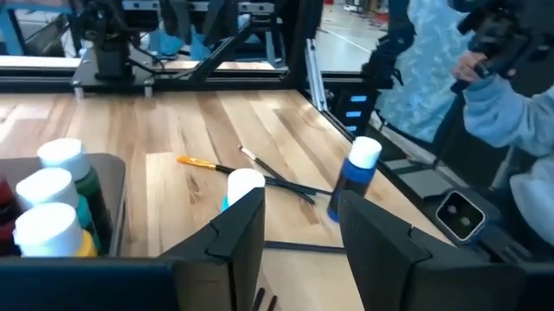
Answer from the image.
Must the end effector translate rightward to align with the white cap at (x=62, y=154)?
Nope
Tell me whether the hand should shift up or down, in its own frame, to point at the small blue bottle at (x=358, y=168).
Down
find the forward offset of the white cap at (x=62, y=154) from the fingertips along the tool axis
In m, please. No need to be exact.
0.08 meters
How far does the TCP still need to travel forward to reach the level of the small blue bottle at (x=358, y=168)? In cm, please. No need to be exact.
16 centimeters
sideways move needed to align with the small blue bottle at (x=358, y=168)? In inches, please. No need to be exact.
3 inches right
